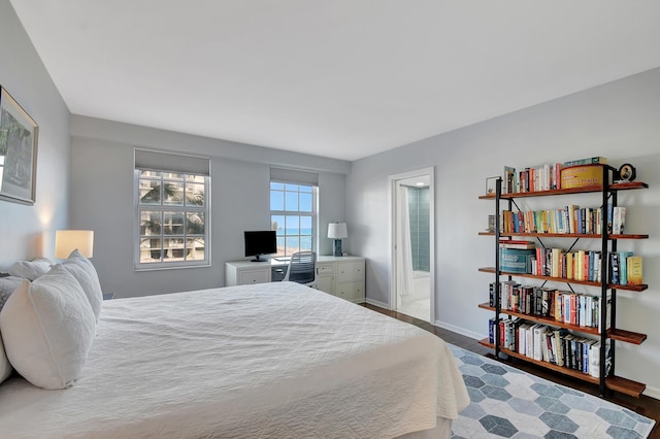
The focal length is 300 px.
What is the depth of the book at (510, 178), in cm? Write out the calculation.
Endpoints: (510, 166), (508, 193)
True size ≈ 26.5 cm
Size in pixels = sqrt((510 - 508)^2 + (193 - 166)^2) = 27 px
Depth = focal length * true size / size in pixels = 300 * 26.5 / 27 = 294.4 cm
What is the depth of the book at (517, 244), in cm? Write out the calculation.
Endpoints: (499, 243), (535, 245)
True size ≈ 34.3 cm
Size in pixels = sqrt((535 - 499)^2 + (245 - 243)^2) = 36 px
Depth = focal length * true size / size in pixels = 300 * 34.3 / 36 = 285.8 cm
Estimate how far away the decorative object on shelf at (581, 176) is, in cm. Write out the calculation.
Endpoints: (560, 178), (602, 174)
True size ≈ 34.2 cm
Size in pixels = sqrt((602 - 560)^2 + (178 - 174)^2) = 42 px
Depth = focal length * true size / size in pixels = 300 * 34.2 / 42 = 244.3 cm
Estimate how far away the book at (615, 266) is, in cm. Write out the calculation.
Endpoints: (614, 252), (615, 284)
True size ≈ 23.9 cm
Size in pixels = sqrt((615 - 614)^2 + (284 - 252)^2) = 32 px
Depth = focal length * true size / size in pixels = 300 * 23.9 / 32 = 224.1 cm
